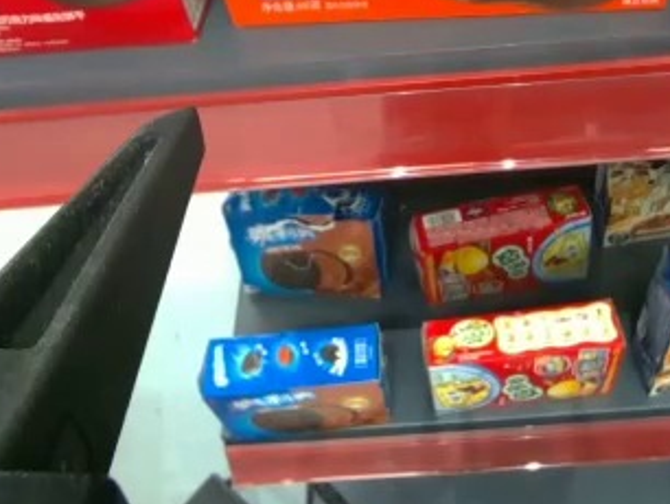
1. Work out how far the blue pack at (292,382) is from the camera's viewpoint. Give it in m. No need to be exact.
0.47 metres
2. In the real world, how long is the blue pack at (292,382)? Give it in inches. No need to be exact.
5 inches
